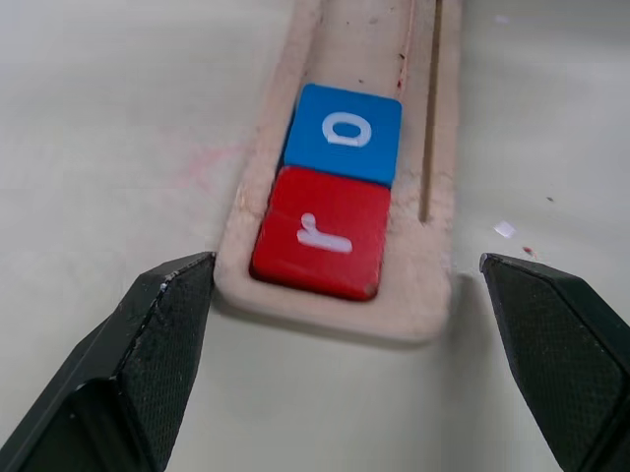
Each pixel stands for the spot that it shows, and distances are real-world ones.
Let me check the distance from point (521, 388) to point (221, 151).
10 cm
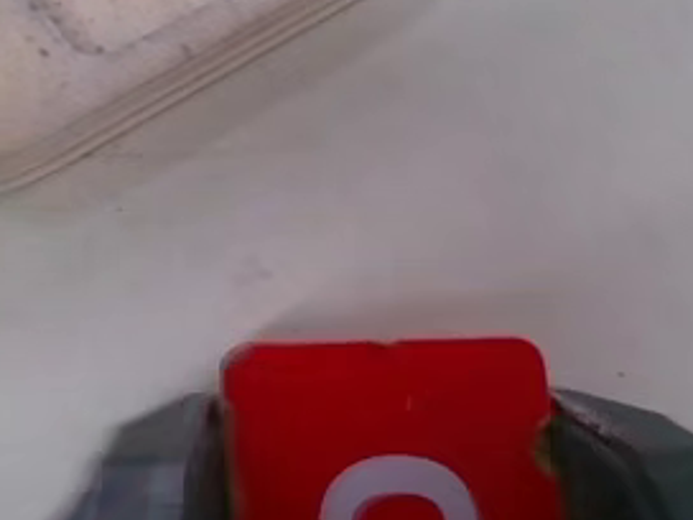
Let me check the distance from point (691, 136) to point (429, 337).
4 cm
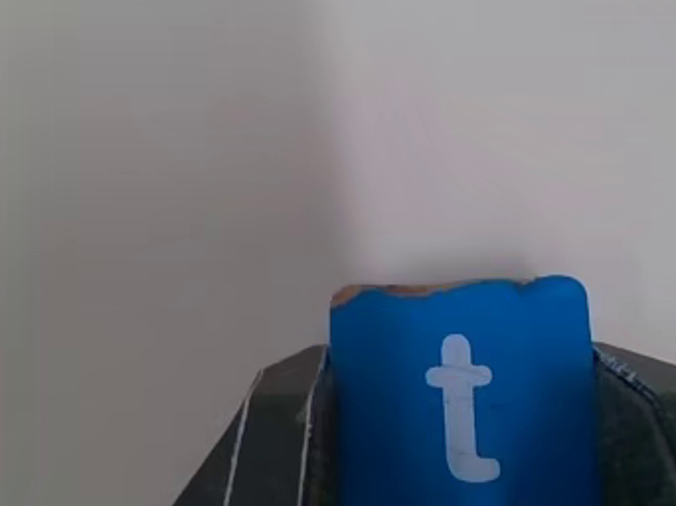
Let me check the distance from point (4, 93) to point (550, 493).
10 cm
